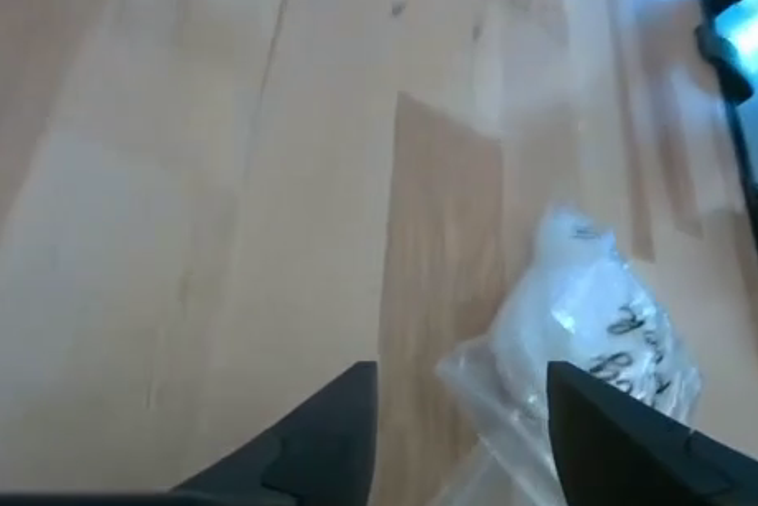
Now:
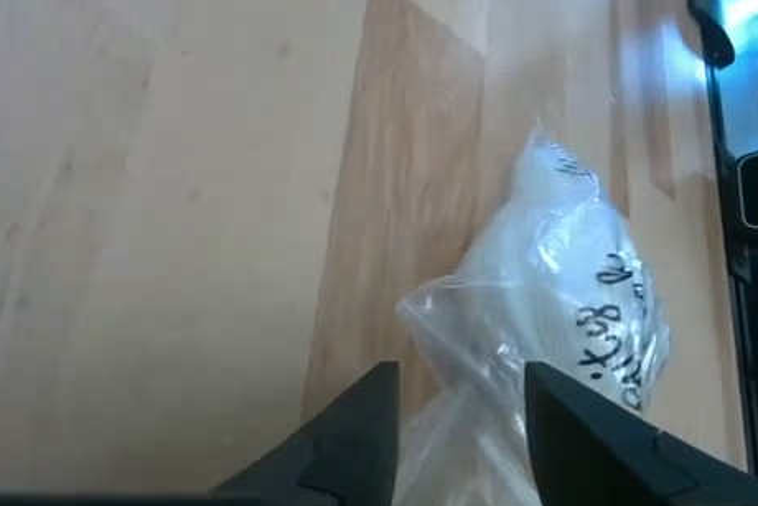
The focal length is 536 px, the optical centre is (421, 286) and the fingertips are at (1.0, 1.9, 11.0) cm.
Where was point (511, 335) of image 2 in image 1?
[533, 385]
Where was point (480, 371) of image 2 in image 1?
[510, 418]
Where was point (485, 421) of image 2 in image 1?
[519, 461]
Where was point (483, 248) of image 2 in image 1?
[507, 311]
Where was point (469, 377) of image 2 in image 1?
[501, 424]
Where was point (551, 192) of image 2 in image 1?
[566, 257]
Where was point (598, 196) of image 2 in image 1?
[610, 254]
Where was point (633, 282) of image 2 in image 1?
[645, 330]
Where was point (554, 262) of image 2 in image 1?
[569, 319]
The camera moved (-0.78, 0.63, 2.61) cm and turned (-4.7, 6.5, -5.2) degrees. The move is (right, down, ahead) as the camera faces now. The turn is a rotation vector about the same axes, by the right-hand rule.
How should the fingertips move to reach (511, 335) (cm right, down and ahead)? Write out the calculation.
In image 1: (533, 385)
Lens distortion: small
Corrected for the turn = (533, 385) rotated by (4.7, -6.5, 5.2) degrees = (463, 346)
Shift in x = 463 − 511 = -48 px
Pixels from centre = 463 − 421 = 42 px
Depth = (focal length × move right − pixels from centre × move ahead) ÷ shift = (536 × (-0.78) − 42 × 2.61) ÷ (-48) = (-418.08 − 109.62) ÷ (-48) = -527.7 ÷ (-48) = 11.0 cm
Right of the camera = (x − centre x) × depth ÷ focal length = (511 − 421) × 11.0 ÷ 536 = 1.8 cm
Down from the camera = (y − centre y) × depth ÷ focal length = (335 − 286) × 11.0 ÷ 536 = 1.0 cm
Offset = (right, down, depth) − fingertips = (1.8, 1.0, 11.0) − (1.0, 1.9, 11.0) = (0.8, -0.9, 0.0) cm
Between the fingers? yes
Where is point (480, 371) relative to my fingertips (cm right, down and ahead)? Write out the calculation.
In image 1: (510, 418)
Lens distortion: small
Corrected for the turn = (510, 418) rotated by (4.7, -6.5, 5.2) degrees = (438, 376)
Shift in x = 438 − 480 = -42 px
Pixels from centre = 438 − 421 = 17 px
Depth = (focal length × move right − pixels from centre × move ahead) ÷ shift = (536 × (-0.78) − 17 × 2.61) ÷ (-42) = (-418.08 − 44.37) ÷ (-42) = -462.45 ÷ (-42) = 11.0 cm
Right of the camera = (x − centre x) × depth ÷ focal length = (480 − 421) × 11.0 ÷ 536 = 1.2 cm
Down from the camera = (y − centre y) × depth ÷ focal length = (371 − 286) × 11.0 ÷ 536 = 1.7 cm
Offset = (right, down, depth) − fingertips = (1.2, 1.7, 11.0) − (1.0, 1.9, 11.0) = (0.2, -0.2, 0.0) cm
Between the fingers? yes
